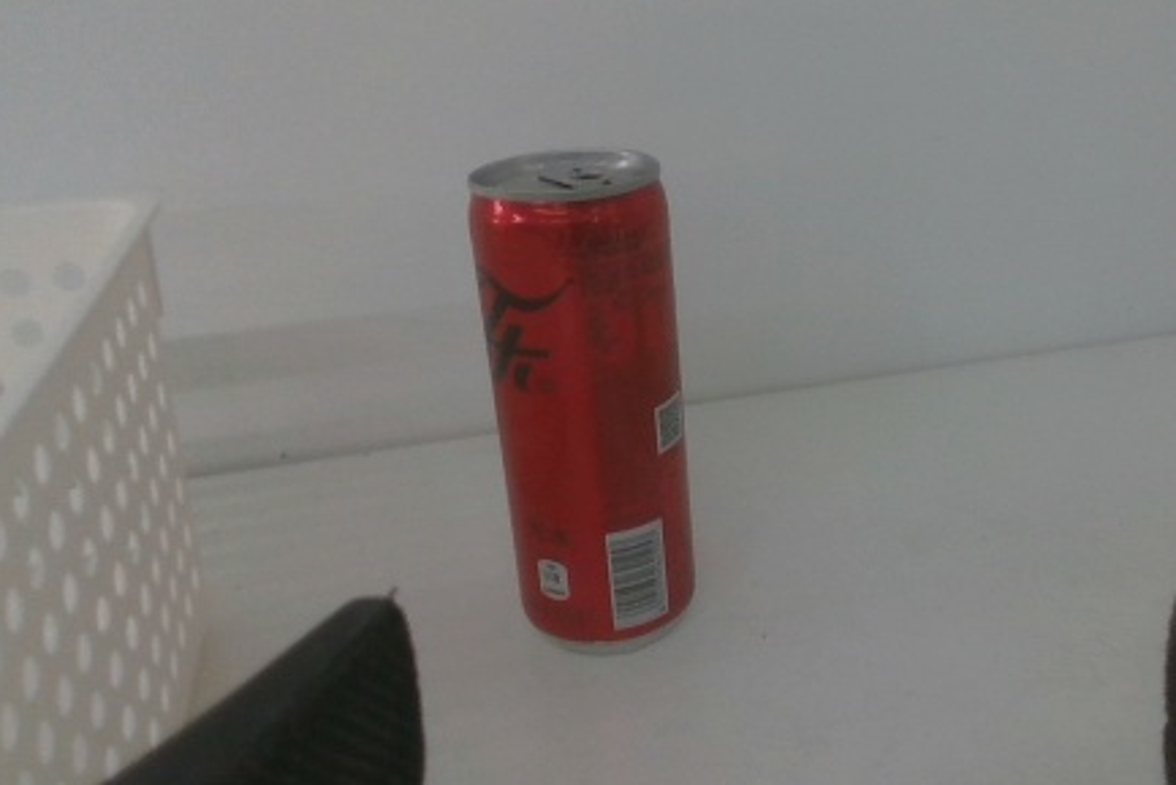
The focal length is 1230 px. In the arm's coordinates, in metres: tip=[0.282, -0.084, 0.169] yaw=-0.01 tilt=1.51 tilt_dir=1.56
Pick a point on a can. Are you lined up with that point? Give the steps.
Can: at (582, 406)
Where the gripper would land if lowered vertically: below the image
Offset right in the image: about -0.048 m
Offset up in the image: about 0.205 m
Image right, in the arm's axes = (cos(yaw), sin(yaw)) = (cos(-0.01), sin(-0.01)) = (1.000, -0.010)
Image up, in the arm's axes = (-sin(yaw), cos(yaw)) = (0.010, 1.000)
Move = offset right * image right + offset up * image up = -0.048 * (1.000, -0.010) + 0.205 * (0.010, 1.000) = (-0.046, 0.205) m
Target = tip + move = (0.282, -0.084) + (-0.046, 0.205) = (0.236, 0.121) m
Length of the move = sqrt((-0.046)^2 + 0.205^2) = 0.210 m
Lined up (within 0.02 m)? 0.210 >= 0.02, so no
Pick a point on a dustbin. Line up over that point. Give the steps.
Dustbin: at (14, 528)
Where the gripper would land if lowered vertically: below the image
Offset right in the image: about -0.139 m
Offset up in the image: about 0.099 m
Image right, in the arm's axes = (cos(yaw), sin(yaw)) = (cos(-0.01), sin(-0.01)) = (1.000, -0.010)
Image up, in the arm's axes = (-sin(yaw), cos(yaw)) = (0.010, 1.000)
Move = offset right * image right + offset up * image up = -0.139 * (1.000, -0.010) + 0.099 * (0.010, 1.000) = (-0.138, 0.100) m
Target = tip + move = (0.282, -0.084) + (-0.138, 0.100) = (0.144, 0.016) m
Length of the move = sqrt((-0.138)^2 + 0.100^2) = 0.170 m
Lined up before moving (within 0.02 m)? 0.170 >= 0.02, so no
